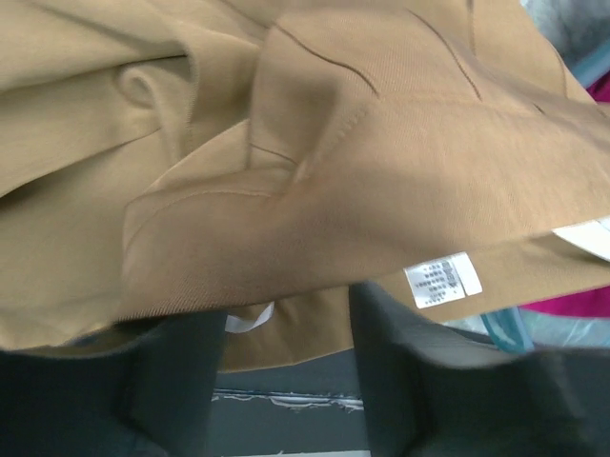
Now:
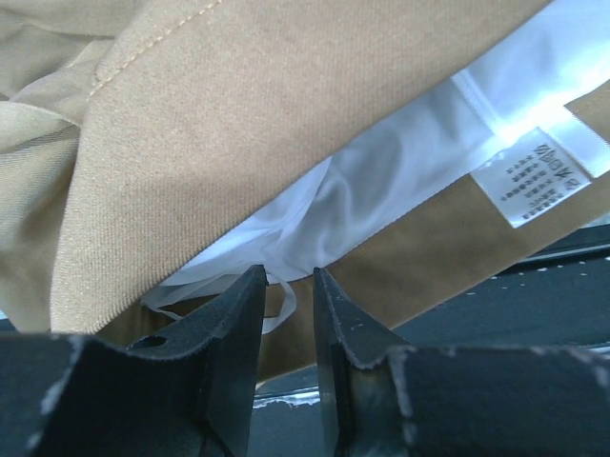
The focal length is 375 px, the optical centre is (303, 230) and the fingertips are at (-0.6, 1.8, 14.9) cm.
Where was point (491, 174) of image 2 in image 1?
[413, 266]
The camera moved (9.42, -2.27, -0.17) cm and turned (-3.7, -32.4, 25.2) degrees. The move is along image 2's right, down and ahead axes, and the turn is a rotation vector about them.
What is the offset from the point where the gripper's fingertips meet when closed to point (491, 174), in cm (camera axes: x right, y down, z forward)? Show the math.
In image 1: (413, 266)
Lens distortion: small
Corrected for the turn = (413, 266) rotated by (3.7, 32.4, -25.2) degrees = (723, 118)
Shift in x = 723 - 491 = 232 px
Pixels from centre = 723 - 303 = 420 px
Depth = (focal length * move right - pixels from centre * move ahead) / shift = (375 * 9.42 - 420 * (-0.17)) / 232 = (3532.5 - (-71.4)) / 232 = 3603.9 / 232 = 15.5 cm
Right of the camera = (x - centre x) * depth / focal length = (491 - 303) * 15.5 / 375 = 7.8 cm
Down from the camera = (y - centre y) * depth / focal length = (174 - 230) * 15.5 / 375 = -2.3 cm
From the fingertips = (right, down, depth) - fingertips = (7.8, -2.3, 15.5) - (-0.6, 1.8, 14.9) = (8.4, -4.1, 0.6) cm
Between the fingers? no
